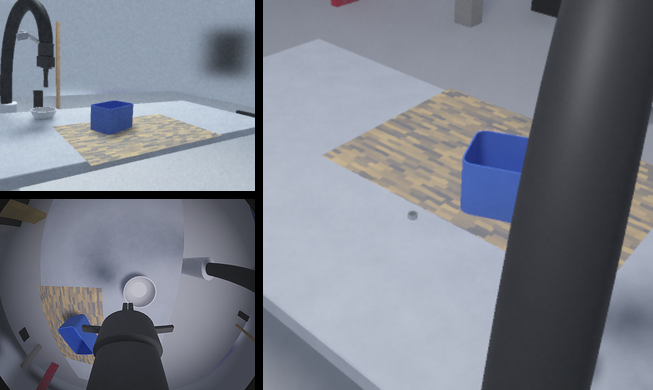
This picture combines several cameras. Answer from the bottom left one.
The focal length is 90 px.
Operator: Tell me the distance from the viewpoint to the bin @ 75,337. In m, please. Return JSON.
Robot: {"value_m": 0.333}
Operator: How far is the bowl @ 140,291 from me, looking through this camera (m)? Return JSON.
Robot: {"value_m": 0.293}
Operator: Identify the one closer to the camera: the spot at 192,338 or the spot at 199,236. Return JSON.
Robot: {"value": "spot at 199,236"}
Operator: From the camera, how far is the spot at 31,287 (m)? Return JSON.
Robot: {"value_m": 0.949}
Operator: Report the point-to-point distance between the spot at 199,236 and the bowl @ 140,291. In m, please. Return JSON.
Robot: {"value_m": 1.161}
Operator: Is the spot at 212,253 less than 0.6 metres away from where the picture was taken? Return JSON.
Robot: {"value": false}
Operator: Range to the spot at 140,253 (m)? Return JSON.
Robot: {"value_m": 0.261}
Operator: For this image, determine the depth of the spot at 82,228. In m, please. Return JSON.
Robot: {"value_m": 0.233}
